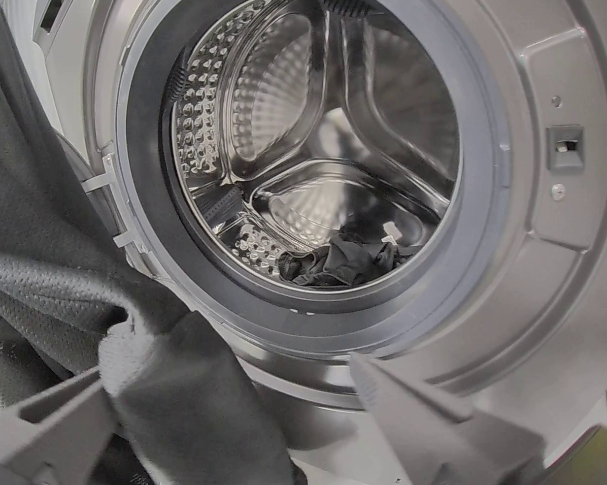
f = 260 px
Input: Find the distance between the spot at (x=294, y=197) and the camera. Tell me briefly.
Output: 517 millimeters from the camera.
Input: From the camera, how far is the spot at (x=210, y=181)? Tell me briefly.
Output: The depth is 501 millimeters.
Input: Please identify which of the spot at (x=246, y=129) and the spot at (x=173, y=271) is nearest the camera. Tell me briefly.
Output: The spot at (x=173, y=271).
Input: How far away from the viewer does the spot at (x=421, y=215) sit? Tell me briefly.
Output: 434 millimeters, roughly.
Input: Give me the range from the camera to the spot at (x=112, y=168). Tell me briefly.
Output: I'd estimate 234 millimeters.
